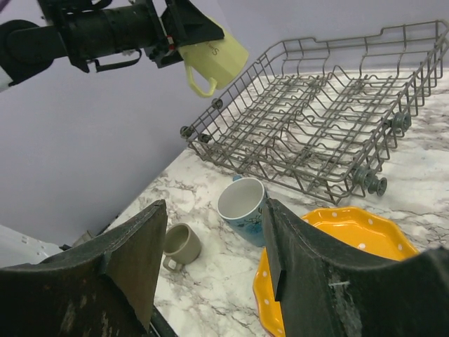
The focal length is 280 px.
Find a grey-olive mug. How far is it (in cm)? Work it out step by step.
Pixel: (184, 253)
Endpoints: (164, 257), (195, 234)
Span in the image = √((195 - 164)² + (257 - 234)²) = 39 px
Real span ≈ 6.7 cm
Distance from the camera = focal length × real span / span in the image = 280 × 6.7 / 39 = 48.1 cm
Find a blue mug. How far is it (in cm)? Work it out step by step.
Pixel: (240, 203)
Endpoints: (240, 235), (243, 177)
Span in the image = √((243 - 240)² + (235 - 177)²) = 58 px
Real span ≈ 9.4 cm
Distance from the camera = focal length × real span / span in the image = 280 × 9.4 / 58 = 45.4 cm
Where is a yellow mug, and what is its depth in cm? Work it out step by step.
Pixel: (219, 60)
Endpoints: (188, 81), (233, 37)
Span in the image = √((233 - 188)² + (81 - 37)²) = 63 px
Real span ≈ 10.1 cm
Distance from the camera = focal length × real span / span in the image = 280 × 10.1 / 63 = 44.9 cm
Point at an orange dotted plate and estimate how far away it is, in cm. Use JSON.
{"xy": [362, 229], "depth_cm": 35.7}
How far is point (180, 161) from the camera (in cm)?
79.1
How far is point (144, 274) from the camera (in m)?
0.107
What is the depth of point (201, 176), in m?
0.694
